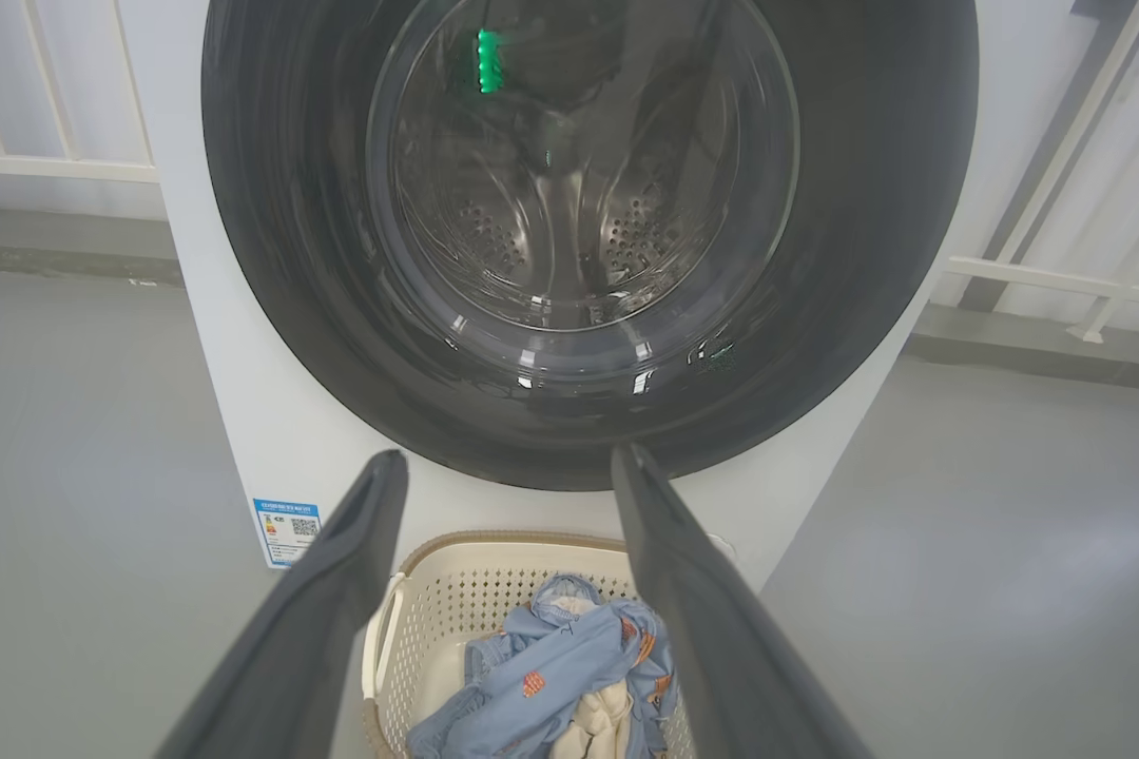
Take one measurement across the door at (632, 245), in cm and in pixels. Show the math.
True span ≈ 45.7 cm
Edge pixels: (232, 245), (939, 245)
Span in the image = 939 - 232 = 707 px
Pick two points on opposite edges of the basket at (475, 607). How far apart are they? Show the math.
True span ≈ 23.3 cm
Edge pixels: (361, 687), (578, 536)
Span in the image = √((578 - 361)² + (687 - 536)²) = 264 px
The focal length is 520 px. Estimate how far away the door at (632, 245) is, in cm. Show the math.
Depth = focal length × true span / span in the image = 520 × 45.7 / 707 = 33.6 cm
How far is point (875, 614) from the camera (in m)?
0.617
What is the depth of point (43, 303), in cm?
105.3
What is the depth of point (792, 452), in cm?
47.9
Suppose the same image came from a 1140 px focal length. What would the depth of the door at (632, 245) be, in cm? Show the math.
Depth = focal length × true span / span in the image = 1140 × 45.7 / 707 = 73.7 cm
